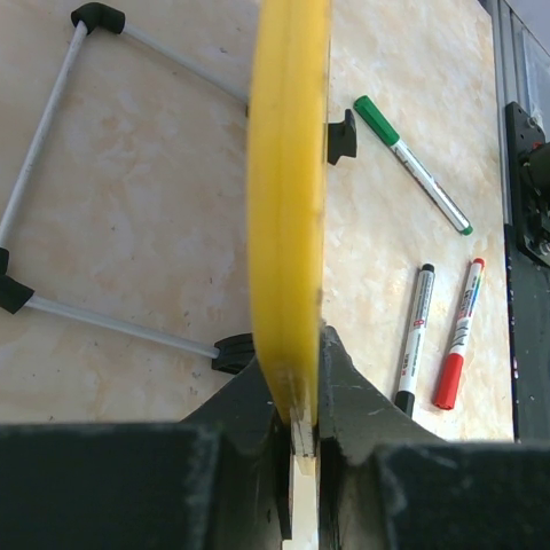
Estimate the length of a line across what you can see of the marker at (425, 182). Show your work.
Real size: about 14.2 cm
Endpoints: (358, 98), (468, 234)
Size in the image = sqrt((468 - 358)^2 + (234 - 98)^2) = 175 px
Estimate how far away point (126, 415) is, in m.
0.20
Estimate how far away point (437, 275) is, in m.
0.37
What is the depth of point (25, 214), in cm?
19.4
